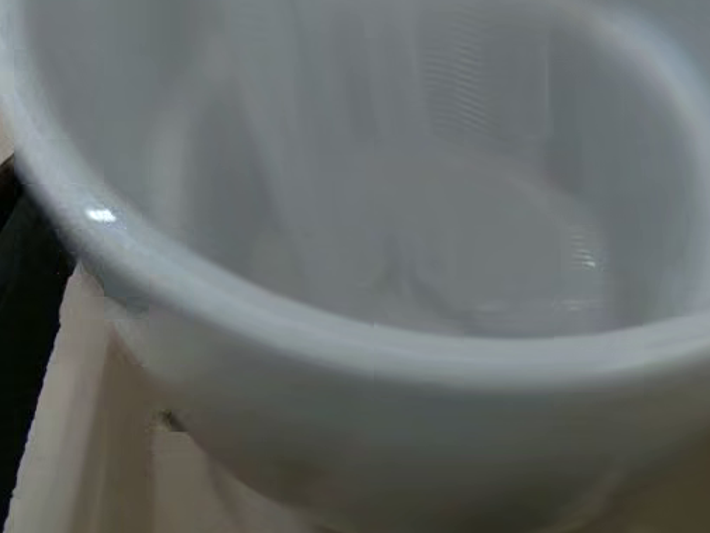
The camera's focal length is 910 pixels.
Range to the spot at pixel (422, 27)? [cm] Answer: Close to 12.8 cm.
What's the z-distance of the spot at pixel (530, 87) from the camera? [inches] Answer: Looks like 5.2 in.
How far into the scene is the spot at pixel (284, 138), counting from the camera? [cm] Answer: About 12.9 cm.
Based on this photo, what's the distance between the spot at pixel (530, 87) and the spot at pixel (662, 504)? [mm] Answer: The distance is about 65 mm.
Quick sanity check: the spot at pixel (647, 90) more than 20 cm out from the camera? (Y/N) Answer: N
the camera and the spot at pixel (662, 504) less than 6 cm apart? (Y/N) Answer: N
